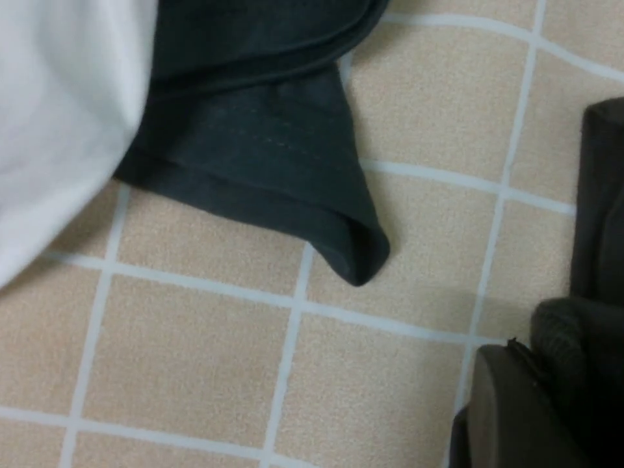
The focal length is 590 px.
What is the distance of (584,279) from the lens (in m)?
0.148

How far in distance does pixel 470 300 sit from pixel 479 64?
0.061 meters

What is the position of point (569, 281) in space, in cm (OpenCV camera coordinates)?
(6.8, 1.2, 15.4)

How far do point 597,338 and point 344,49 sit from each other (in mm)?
85

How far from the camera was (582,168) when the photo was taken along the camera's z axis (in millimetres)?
153

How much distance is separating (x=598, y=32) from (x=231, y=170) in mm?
105

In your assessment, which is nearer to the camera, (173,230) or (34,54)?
(34,54)

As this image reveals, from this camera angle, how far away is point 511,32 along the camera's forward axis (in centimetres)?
15.4

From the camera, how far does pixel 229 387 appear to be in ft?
0.474

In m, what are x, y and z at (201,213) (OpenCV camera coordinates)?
(-0.027, -0.005, 0.144)

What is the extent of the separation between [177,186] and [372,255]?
0.160ft

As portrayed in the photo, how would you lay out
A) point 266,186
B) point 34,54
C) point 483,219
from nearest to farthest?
1. point 34,54
2. point 266,186
3. point 483,219

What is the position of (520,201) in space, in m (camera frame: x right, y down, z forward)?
(0.055, -0.008, 0.153)

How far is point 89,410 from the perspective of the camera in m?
0.141

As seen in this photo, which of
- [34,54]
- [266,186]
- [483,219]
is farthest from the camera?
[483,219]

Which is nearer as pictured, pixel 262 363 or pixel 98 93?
pixel 98 93

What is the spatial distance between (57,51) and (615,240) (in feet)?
0.429

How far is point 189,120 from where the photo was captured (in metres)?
0.135

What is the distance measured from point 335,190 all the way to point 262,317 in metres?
0.038

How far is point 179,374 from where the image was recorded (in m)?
0.143

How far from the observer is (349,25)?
14.1 cm

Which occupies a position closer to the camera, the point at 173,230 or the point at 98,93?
the point at 98,93

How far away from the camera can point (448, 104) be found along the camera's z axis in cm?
15.1
